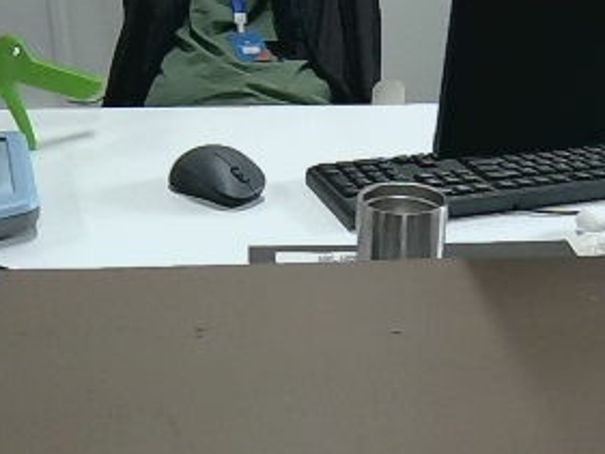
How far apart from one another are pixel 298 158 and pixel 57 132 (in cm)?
28.5

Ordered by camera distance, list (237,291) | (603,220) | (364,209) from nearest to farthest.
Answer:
(237,291)
(364,209)
(603,220)

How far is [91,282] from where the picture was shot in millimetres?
562

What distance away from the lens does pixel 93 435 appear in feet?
1.396

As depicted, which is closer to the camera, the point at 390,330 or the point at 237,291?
the point at 390,330

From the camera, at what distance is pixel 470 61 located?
24.67 inches

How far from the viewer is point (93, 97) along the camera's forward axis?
1150 mm

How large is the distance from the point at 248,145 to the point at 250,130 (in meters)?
0.051

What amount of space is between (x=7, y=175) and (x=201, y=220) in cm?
18.4

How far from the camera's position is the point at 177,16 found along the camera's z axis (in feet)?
5.750

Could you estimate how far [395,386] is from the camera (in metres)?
0.461

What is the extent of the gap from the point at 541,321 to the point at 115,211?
0.518 m

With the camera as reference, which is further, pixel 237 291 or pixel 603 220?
pixel 603 220

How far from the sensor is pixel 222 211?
0.938m

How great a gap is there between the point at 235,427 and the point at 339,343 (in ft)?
0.290

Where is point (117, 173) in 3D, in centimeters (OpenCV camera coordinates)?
(-18.9, -5.4, 103.6)

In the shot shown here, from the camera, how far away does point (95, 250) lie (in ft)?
2.809

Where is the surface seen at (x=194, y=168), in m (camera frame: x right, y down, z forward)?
(-0.103, -0.055, 0.973)

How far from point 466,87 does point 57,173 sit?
0.536 meters

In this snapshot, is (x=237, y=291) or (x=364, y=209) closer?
(x=237, y=291)

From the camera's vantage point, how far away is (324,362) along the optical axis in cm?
48.1

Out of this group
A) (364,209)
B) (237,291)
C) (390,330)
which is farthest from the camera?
(364,209)

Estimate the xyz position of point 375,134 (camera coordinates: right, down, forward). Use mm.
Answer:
(84, -105, 1158)
